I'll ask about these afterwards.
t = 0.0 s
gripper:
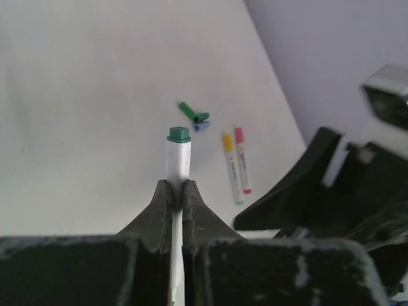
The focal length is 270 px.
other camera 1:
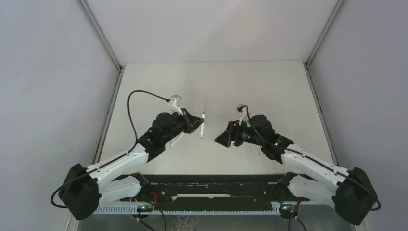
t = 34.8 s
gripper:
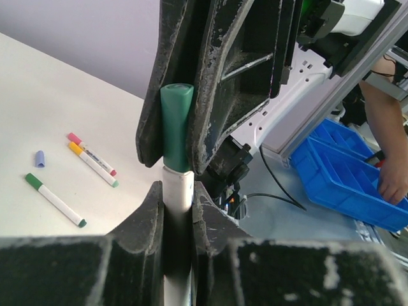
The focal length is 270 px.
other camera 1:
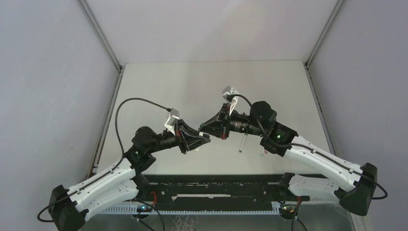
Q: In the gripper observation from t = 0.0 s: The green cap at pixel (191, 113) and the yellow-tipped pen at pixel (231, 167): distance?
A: From the green cap at pixel (191, 113) to the yellow-tipped pen at pixel (231, 167) it is 11.7 cm.
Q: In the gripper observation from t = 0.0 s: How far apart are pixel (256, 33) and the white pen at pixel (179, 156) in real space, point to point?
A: A string stretched from pixel (256, 33) to the white pen at pixel (179, 156) would measure 67.3 cm.
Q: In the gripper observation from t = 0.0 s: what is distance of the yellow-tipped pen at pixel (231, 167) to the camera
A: The depth of the yellow-tipped pen at pixel (231, 167) is 47.2 cm.
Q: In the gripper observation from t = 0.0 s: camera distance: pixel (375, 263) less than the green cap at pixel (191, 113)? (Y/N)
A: Y
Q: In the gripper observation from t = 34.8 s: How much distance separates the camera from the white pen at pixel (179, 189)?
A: Along the camera's viewing axis, the white pen at pixel (179, 189) is 10.4 cm out.
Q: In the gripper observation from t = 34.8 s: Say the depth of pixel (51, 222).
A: Seen from the camera, pixel (51, 222) lies at a depth of 38.2 cm.
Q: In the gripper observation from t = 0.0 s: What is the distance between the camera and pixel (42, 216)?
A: Pixel (42, 216) has a depth from the camera of 24.9 cm.
